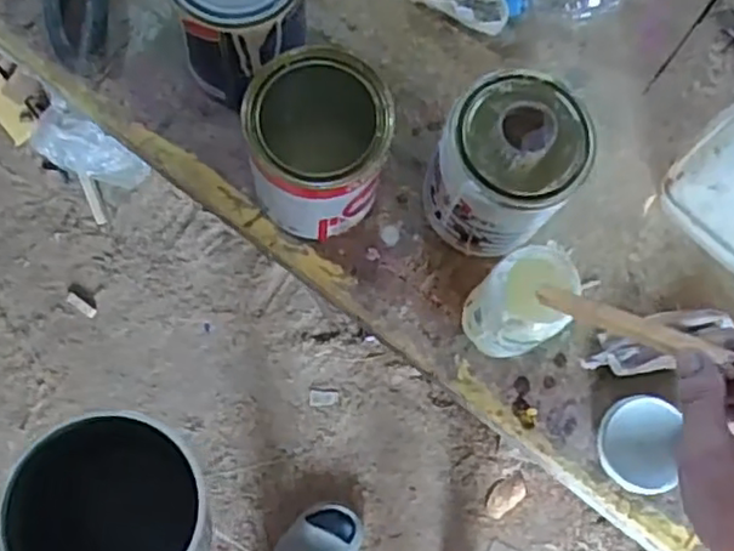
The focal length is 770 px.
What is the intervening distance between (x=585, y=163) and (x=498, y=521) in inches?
39.17

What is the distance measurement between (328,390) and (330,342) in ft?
0.298

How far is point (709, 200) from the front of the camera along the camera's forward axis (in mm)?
631

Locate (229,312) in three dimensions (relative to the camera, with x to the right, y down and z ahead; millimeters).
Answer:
(-268, 75, 1477)

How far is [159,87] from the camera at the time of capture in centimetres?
69.2

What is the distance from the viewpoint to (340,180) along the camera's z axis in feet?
1.846

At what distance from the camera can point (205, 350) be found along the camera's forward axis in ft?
4.797

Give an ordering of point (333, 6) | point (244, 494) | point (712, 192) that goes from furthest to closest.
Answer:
point (244, 494)
point (333, 6)
point (712, 192)

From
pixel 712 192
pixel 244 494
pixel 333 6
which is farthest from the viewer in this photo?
pixel 244 494

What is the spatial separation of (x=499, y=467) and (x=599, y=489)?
2.598ft

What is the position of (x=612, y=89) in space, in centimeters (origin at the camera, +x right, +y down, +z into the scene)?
(22.6, -17.1, 73.3)

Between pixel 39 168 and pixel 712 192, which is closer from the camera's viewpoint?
pixel 712 192

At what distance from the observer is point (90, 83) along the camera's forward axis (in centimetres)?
68.9

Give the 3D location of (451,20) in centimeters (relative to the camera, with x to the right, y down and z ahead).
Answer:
(7.7, -23.3, 72.6)

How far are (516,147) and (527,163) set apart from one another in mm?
14

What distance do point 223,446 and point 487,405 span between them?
894 millimetres

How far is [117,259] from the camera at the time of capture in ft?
4.875

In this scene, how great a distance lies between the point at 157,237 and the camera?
148.7 centimetres

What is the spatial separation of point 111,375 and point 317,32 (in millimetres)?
951

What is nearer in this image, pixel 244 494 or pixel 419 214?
pixel 419 214

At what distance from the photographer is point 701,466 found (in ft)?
1.304

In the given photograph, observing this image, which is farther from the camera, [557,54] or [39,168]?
[39,168]

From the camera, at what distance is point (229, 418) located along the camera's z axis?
4.745 ft
